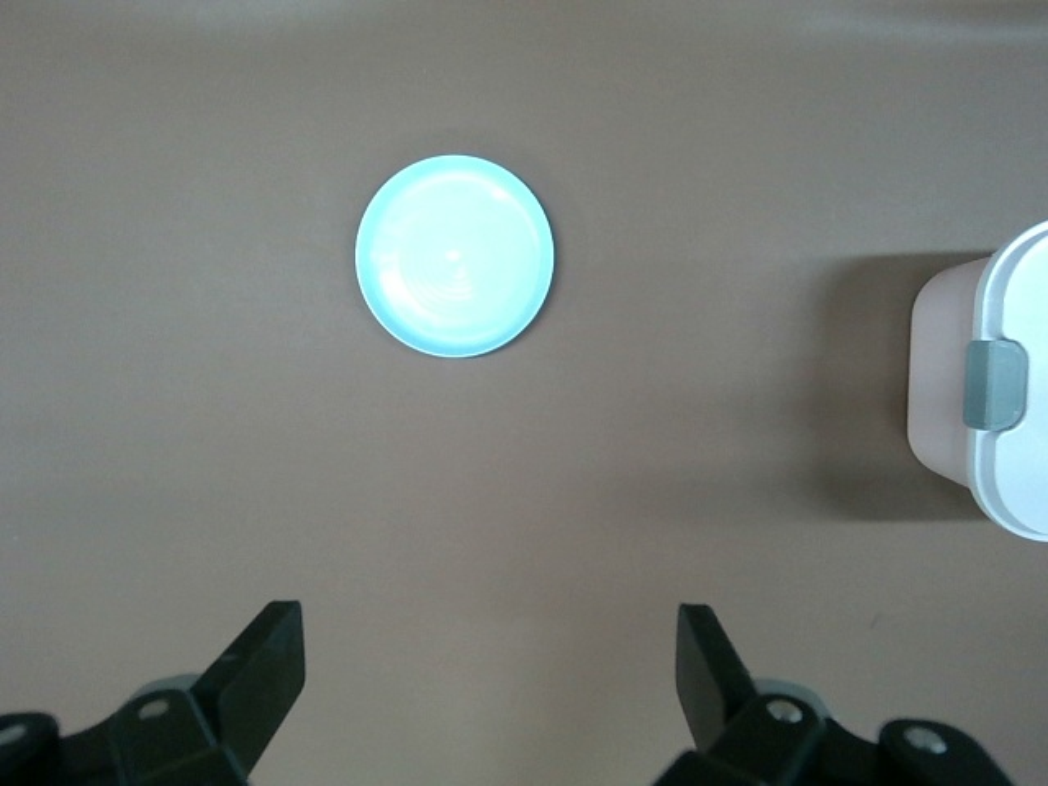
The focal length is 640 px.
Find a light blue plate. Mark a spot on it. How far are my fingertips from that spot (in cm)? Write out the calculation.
Where the fingertips would meet: pixel (489, 639), depth ≈ 16.4 cm
Light blue plate: pixel (452, 238), depth ≈ 59.4 cm
Forward = object depth - fingertip depth = 59.4 - 16.4 = 43.0 cm
Right of the fingertips ≈ -6.1 cm
Down from the fingertips ≈ -21.4 cm
Straight-line distance = √(forward² + right² + down²) = √(43.0² + (-6.1)² + (-21.4)²) = 48.4 cm
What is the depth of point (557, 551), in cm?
63.4
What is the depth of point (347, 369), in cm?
62.0
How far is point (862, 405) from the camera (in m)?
0.61
